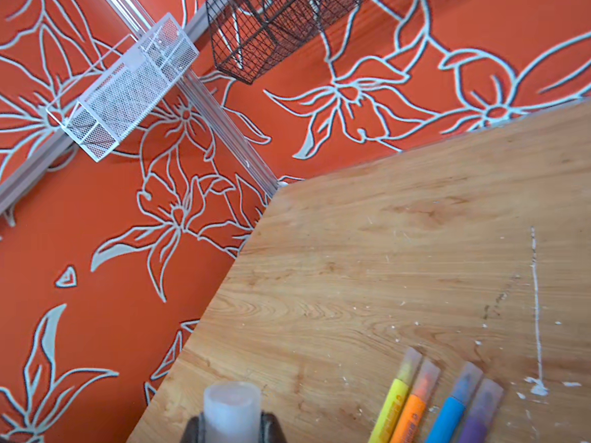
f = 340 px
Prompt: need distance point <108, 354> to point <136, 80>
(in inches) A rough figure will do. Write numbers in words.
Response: Nineteen inches

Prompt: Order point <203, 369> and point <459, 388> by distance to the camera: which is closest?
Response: Point <459, 388>

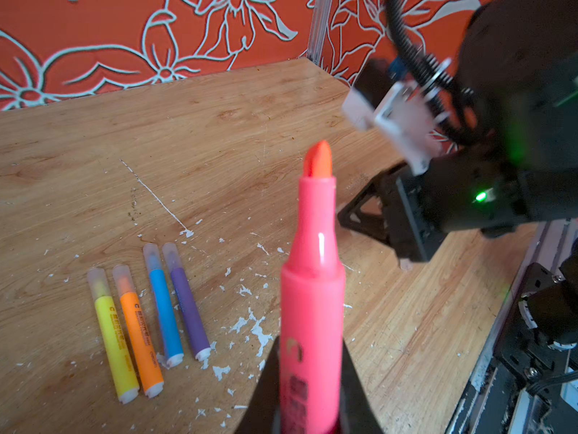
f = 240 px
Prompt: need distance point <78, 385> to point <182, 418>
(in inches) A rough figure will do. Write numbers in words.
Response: Four inches

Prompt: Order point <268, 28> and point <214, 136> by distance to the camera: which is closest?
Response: Point <214, 136>

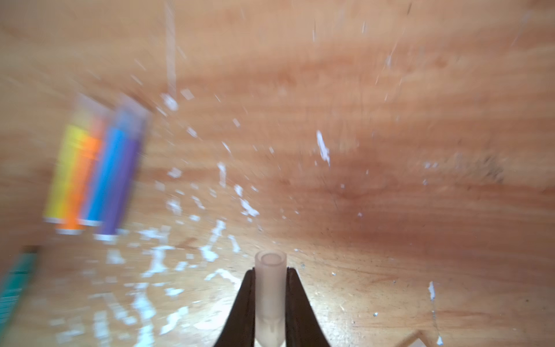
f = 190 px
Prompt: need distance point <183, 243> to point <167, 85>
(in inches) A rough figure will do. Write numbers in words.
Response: Seven inches

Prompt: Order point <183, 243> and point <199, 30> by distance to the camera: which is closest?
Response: Point <183, 243>

